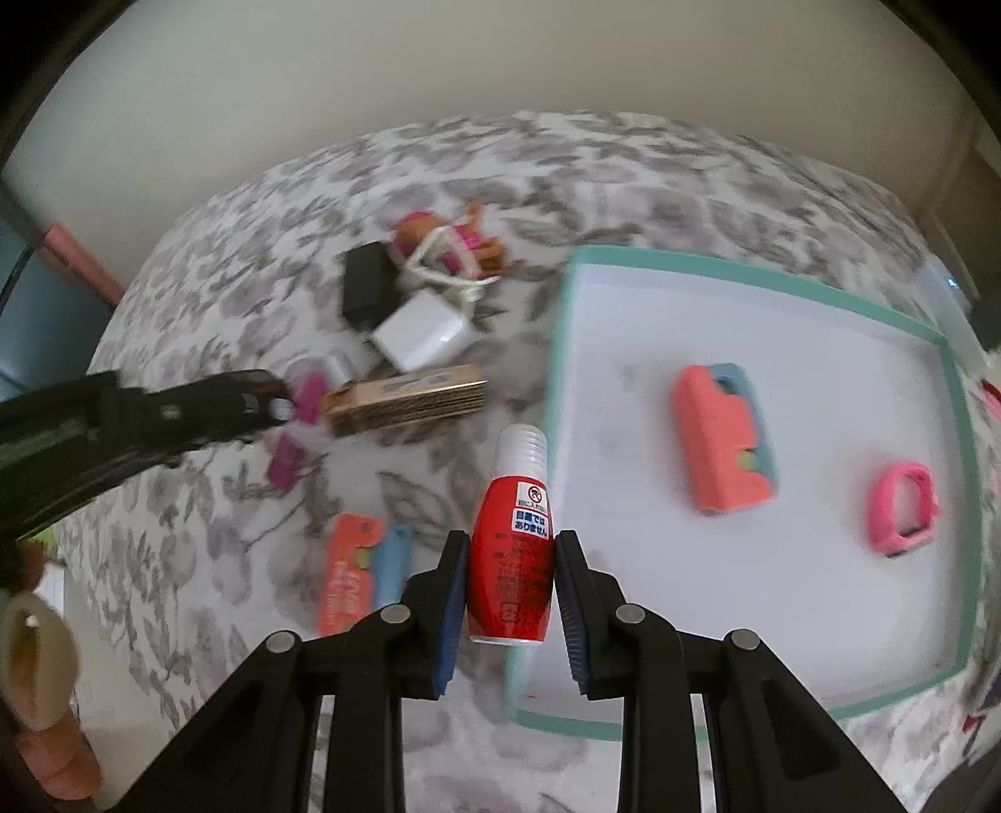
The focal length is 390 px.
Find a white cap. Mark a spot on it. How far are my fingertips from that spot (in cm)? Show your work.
Where the fingertips would meet: pixel (511, 546), depth ≈ 12.9 cm
White cap: pixel (523, 449), depth ≈ 12.8 cm
Forward = object depth - fingertip depth = 12.8 - 12.9 = -0.1 cm
Right of the fingertips ≈ 0.4 cm
Down from the fingertips ≈ -3.3 cm
Straight-line distance = √(forward² + right² + down²) = √((-0.1)² + 0.4² + (-3.3)²) = 3.3 cm
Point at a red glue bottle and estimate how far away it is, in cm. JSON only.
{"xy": [508, 588], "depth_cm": 9.9}
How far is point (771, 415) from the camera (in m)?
0.166
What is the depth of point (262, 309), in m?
0.268
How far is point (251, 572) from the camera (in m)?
0.191
